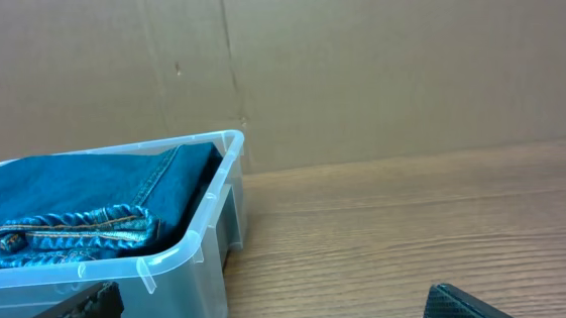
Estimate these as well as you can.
Quick one: lateral offset from the jaws to the garment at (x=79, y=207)?
(1) 17.4cm right
(2) 17.4cm left
-> 2
Are the gripper fingertips closer than 20cm to the container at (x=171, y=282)?
(1) Yes
(2) No
-> 1
How far should the end effector advance along its axis to be level with the garment?
(1) 18.2cm
(2) 8.3cm
(3) 39.9cm
(4) 87.4cm
-> 1
